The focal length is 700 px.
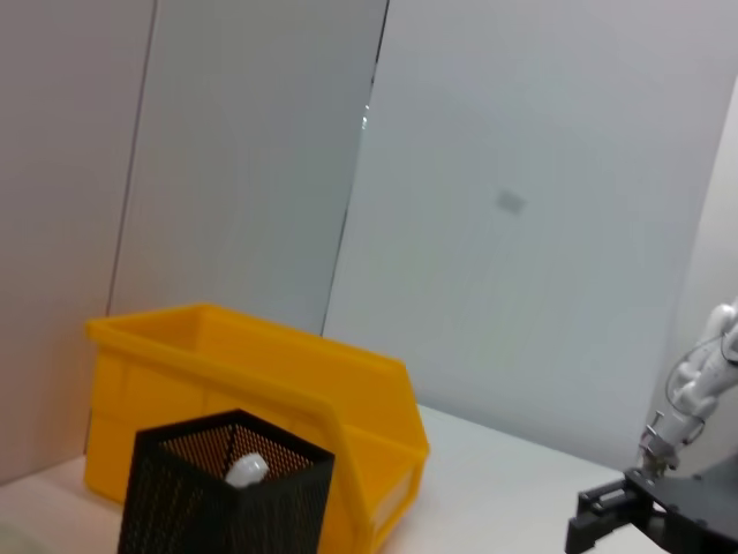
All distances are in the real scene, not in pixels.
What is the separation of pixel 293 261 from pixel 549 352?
0.317 m

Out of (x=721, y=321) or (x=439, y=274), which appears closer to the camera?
(x=439, y=274)

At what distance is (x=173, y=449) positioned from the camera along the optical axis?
360 mm

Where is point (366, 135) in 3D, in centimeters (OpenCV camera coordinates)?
(0.6, -17.9, 87.2)

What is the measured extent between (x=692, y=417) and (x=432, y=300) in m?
1.334

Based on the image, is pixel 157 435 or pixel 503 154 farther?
pixel 503 154

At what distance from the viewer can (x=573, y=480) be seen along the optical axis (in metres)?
0.712

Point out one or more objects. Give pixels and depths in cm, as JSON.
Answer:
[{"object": "pen holder", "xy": [220, 498], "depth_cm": 30.4}]

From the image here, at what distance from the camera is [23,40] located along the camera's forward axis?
0.413m

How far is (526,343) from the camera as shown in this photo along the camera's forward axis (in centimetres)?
83.3

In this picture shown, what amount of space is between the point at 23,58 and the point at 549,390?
0.644 metres

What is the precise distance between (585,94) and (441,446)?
1.388 feet

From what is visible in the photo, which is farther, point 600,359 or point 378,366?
point 600,359

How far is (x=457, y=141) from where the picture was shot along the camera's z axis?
840 mm

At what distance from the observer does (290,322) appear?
816 mm

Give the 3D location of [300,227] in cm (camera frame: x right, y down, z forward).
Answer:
(-6.8, -5.8, 78.2)

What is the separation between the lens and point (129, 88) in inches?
19.59

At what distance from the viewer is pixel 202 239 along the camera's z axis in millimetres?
616
